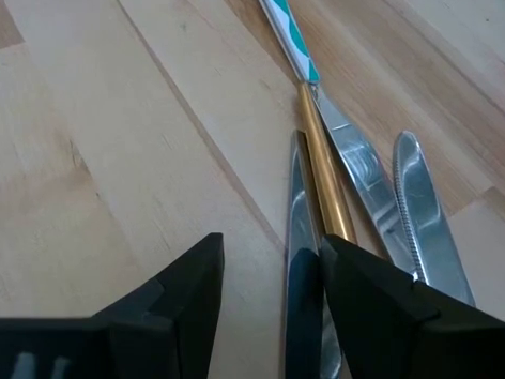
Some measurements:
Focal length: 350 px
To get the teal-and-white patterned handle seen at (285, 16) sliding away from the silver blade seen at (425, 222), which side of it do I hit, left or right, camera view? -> right
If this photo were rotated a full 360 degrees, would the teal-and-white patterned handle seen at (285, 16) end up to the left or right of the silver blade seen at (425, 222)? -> left
